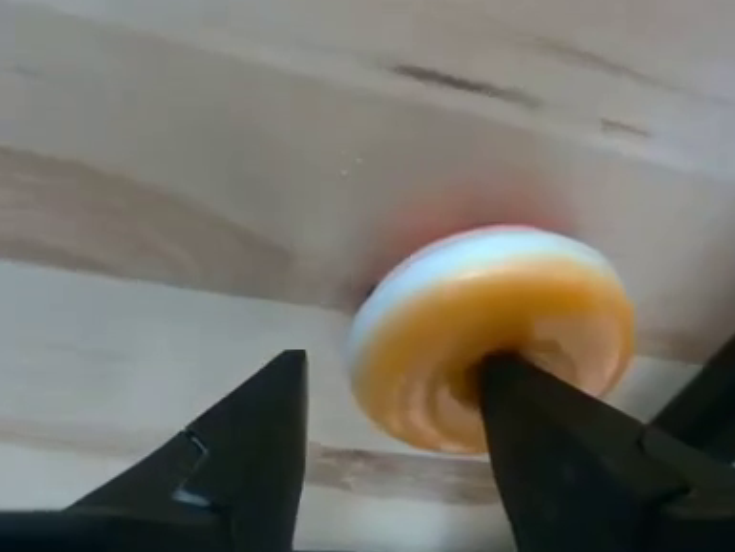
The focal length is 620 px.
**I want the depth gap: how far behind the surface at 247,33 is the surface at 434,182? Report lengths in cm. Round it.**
2 centimeters.

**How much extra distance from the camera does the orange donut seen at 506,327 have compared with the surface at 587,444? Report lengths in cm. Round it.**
3 centimeters.

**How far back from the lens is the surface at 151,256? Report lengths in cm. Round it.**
11 centimeters.

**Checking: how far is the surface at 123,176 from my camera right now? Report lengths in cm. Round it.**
10 centimeters.

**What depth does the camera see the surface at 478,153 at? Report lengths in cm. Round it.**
10 centimeters.

